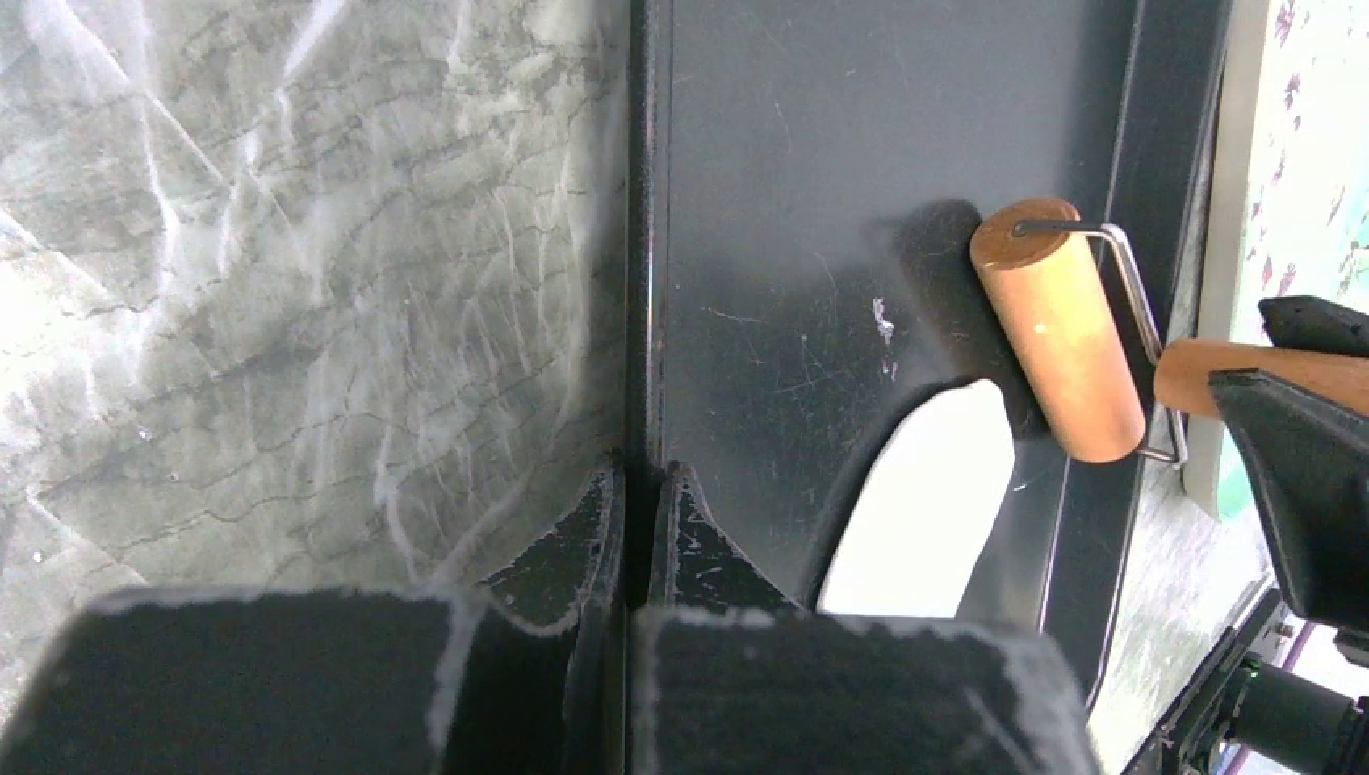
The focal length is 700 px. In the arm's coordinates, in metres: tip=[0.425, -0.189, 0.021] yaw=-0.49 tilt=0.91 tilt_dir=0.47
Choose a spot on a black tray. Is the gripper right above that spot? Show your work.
Black tray: pixel (848, 125)
Where the gripper would land: (628, 462)
Error right in the image ≈ 0.063 m
Error up in the image ≈ 0.080 m
Image right, in the arm's axes = (cos(yaw), sin(yaw)) = (cos(-0.49), sin(-0.49)) = (0.882, -0.471)
Image up, in the arm's axes = (-sin(yaw), cos(yaw)) = (0.471, 0.882)
Move = error right × image right + error up × image up = 0.063 × (0.882, -0.471) + 0.080 × (0.471, 0.882) = (0.093, 0.041) m
New position = tip + move = (0.425, -0.189) + (0.093, 0.041) = (0.518, -0.148) m
Length of the move = √(0.093² + 0.041²) = 0.102 m
Lined up (within 0.02 m)? 0.102 ≥ 0.02, so no
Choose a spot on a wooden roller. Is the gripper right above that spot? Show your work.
Wooden roller: pixel (1038, 273)
Where the gripper would land: (628, 462)
Error right in the image ≈ 0.121 m
Error up in the image ≈ 0.043 m
Image right, in the arm's axes = (cos(yaw), sin(yaw)) = (cos(-0.49), sin(-0.49)) = (0.882, -0.471)
Image up, in the arm's axes = (-sin(yaw), cos(yaw)) = (0.471, 0.882)
Move = error right × image right + error up × image up = 0.121 × (0.882, -0.471) + 0.043 × (0.471, 0.882) = (0.127, -0.019) m
New position = tip + move = (0.425, -0.189) + (0.127, -0.019) = (0.552, -0.208) m
Length of the move = √(0.127² + (-0.019)²) = 0.128 m
Lined up (within 0.02 m)? 0.128 ≥ 0.02, so no
